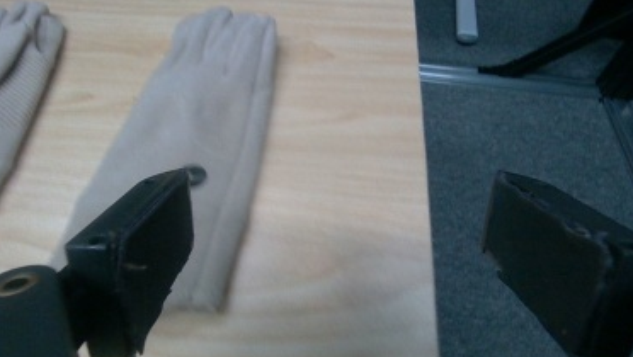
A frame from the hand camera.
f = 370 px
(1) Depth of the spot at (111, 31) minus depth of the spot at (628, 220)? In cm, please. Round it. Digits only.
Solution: -59
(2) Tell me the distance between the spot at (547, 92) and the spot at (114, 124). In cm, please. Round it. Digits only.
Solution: 126
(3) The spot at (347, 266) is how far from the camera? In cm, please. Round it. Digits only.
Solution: 18
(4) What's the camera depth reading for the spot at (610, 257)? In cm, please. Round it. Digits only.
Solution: 6
